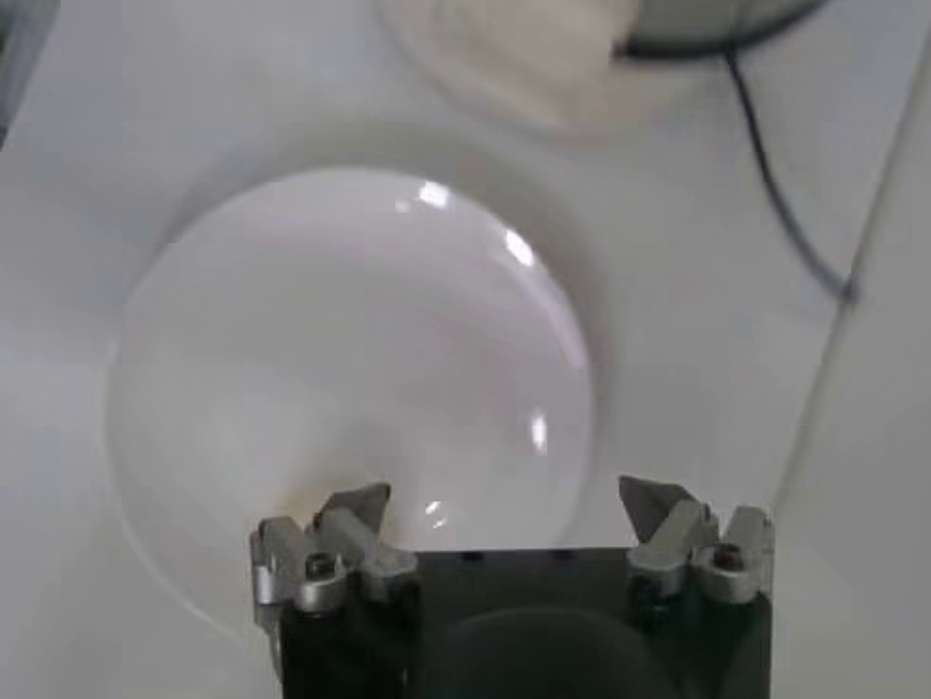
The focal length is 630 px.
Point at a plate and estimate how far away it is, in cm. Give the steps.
Location: (354, 350)
Endpoints: (110, 460), (573, 312)
Size in the image = sqrt((573 - 110)^2 + (460 - 312)^2) = 486 px
Real size ≈ 31.7 cm
Distance from the camera = focal length * real size / size in the image = 630 * 31.7 / 486 = 41.1 cm
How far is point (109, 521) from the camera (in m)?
0.405
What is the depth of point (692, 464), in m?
0.489
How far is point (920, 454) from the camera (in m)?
0.534
